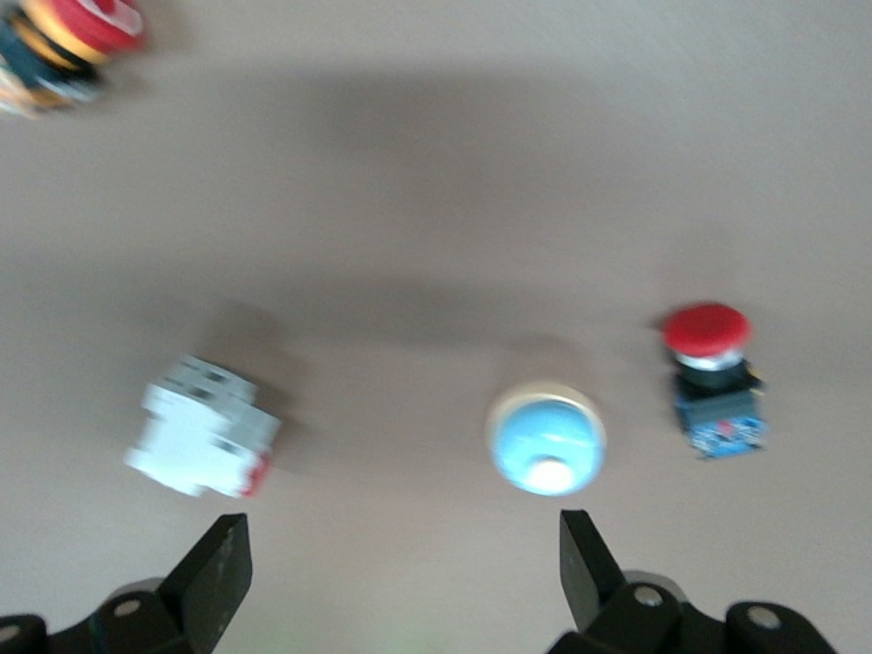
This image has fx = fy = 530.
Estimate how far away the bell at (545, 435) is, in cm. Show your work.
Actual size ≈ 6.2 cm
Endpoints: (545, 382), (545, 495)
Size in pixels = 495 − 382 = 113 px
Depth = focal length × actual size ÷ size in pixels = 530 × 6.2 ÷ 113 = 29.1 cm
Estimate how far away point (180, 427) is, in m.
0.306
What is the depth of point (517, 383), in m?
0.303
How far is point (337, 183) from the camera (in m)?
0.262
